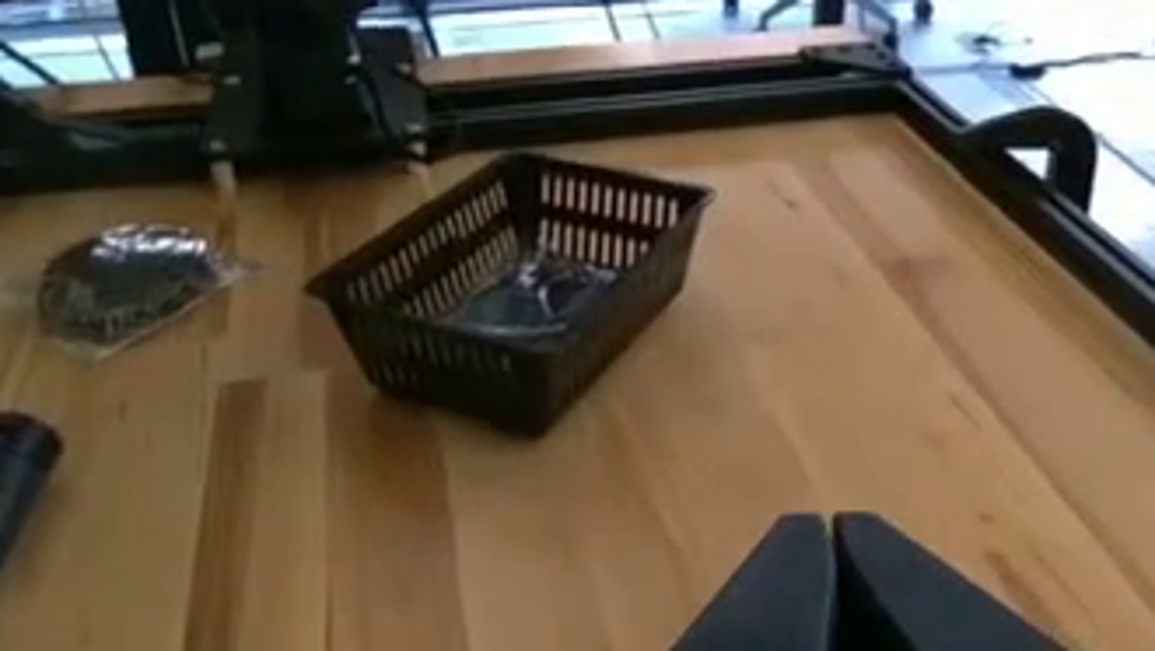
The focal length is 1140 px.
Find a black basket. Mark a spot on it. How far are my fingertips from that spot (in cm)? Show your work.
Where the fingertips would meet: at (847, 551), depth ≈ 10.9 cm
Black basket: at (593, 215), depth ≈ 55.1 cm
Forward = object depth - fingertip depth = 55.1 - 10.9 = 44.2 cm
Right of the fingertips ≈ -8.0 cm
Down from the fingertips ≈ -8.8 cm
Total distance = sqrt(forward^2 + right^2 + down^2) = sqrt(44.2^2 + (-8.0)^2 + (-8.8)^2) = 45.8 cm
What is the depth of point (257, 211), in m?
0.613
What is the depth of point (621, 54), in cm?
80.2
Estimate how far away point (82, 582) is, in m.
0.378
